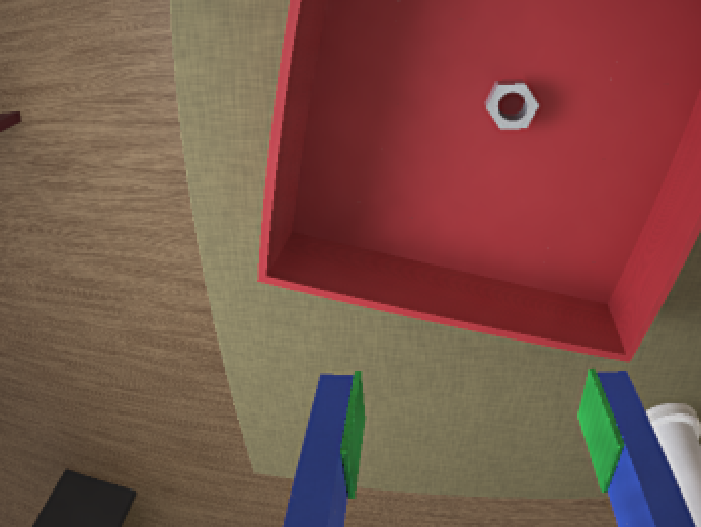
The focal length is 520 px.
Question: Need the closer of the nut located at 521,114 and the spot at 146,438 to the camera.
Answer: nut located at 521,114

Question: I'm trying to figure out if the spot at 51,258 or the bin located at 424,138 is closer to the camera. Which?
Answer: bin located at 424,138

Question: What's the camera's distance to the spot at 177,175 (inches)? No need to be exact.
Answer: 54

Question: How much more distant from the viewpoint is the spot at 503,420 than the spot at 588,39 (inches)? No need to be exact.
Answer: 8

